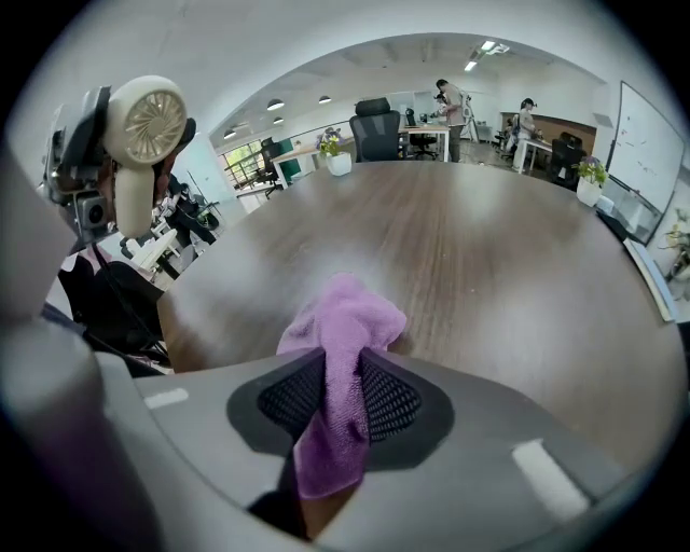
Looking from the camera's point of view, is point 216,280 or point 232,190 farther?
point 232,190

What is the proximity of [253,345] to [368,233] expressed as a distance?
0.217 metres

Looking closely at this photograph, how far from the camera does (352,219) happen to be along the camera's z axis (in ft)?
0.952

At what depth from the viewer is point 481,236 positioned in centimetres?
19.2

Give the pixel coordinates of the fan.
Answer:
[142, 122]

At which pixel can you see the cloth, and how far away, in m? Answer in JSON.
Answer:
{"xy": [342, 355], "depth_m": 0.097}

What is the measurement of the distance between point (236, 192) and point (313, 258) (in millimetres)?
5910

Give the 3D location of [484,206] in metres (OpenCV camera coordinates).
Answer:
(0.264, -0.119, 0.240)

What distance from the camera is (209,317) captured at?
7.85 inches

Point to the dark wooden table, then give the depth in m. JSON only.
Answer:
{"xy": [484, 260], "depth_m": 0.165}

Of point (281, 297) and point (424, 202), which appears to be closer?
point (281, 297)

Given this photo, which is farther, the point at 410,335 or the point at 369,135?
the point at 369,135

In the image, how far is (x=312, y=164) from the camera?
2.834 metres

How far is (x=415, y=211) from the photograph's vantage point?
0.265 metres

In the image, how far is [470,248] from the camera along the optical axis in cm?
18.3

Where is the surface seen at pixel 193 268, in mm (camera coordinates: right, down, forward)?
(-379, -1, 322)

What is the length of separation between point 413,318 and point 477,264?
0.110m

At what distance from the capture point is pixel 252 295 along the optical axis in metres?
0.210

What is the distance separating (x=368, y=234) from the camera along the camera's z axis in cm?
24.7

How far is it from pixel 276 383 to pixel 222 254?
14.59 inches
